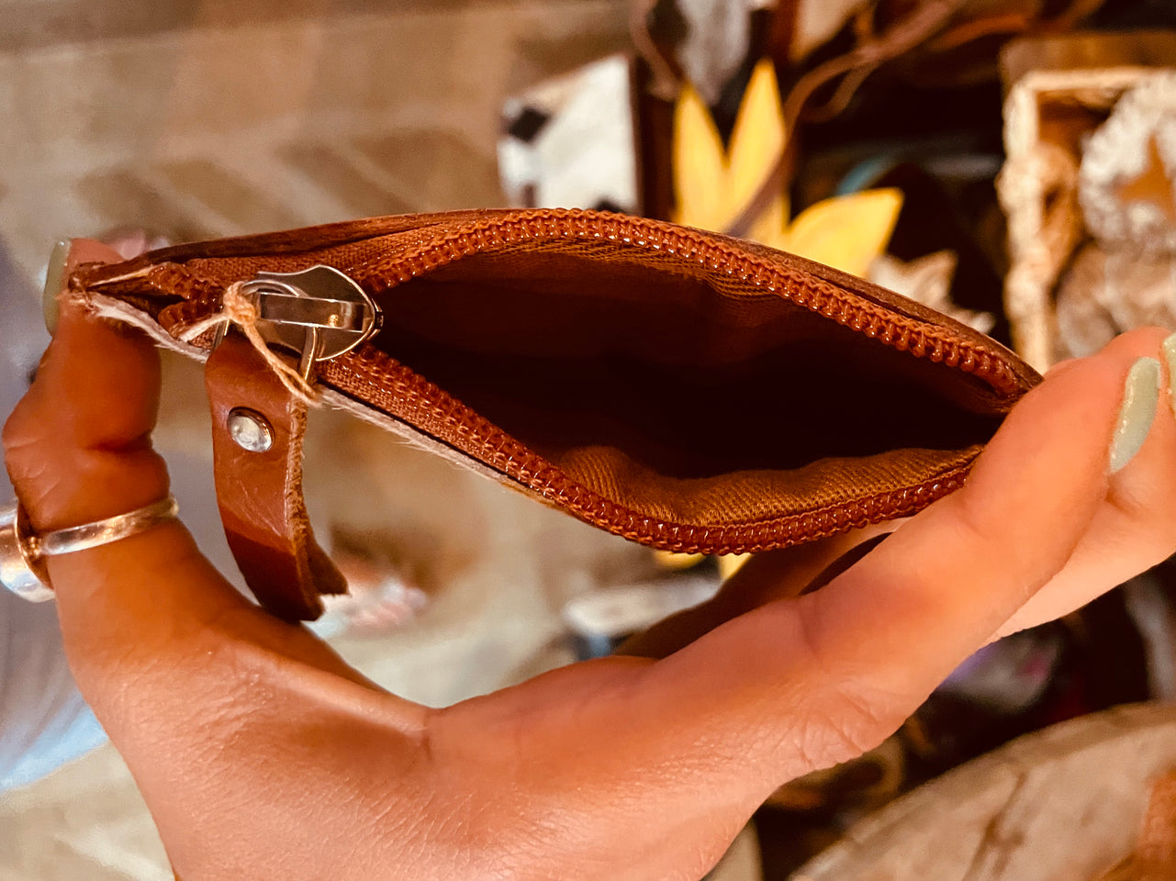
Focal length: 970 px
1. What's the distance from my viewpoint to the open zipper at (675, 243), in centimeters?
From the lens, the open zipper at (675, 243) is about 10.9 centimeters away.
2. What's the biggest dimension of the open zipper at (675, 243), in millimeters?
The longest measurement of the open zipper at (675, 243) is around 103 millimeters.
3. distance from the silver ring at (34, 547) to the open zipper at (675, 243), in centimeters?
The distance of the silver ring at (34, 547) from the open zipper at (675, 243) is about 8.5 centimeters.
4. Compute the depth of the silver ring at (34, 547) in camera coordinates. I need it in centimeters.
From the lens, the silver ring at (34, 547) is about 11.7 centimeters away.
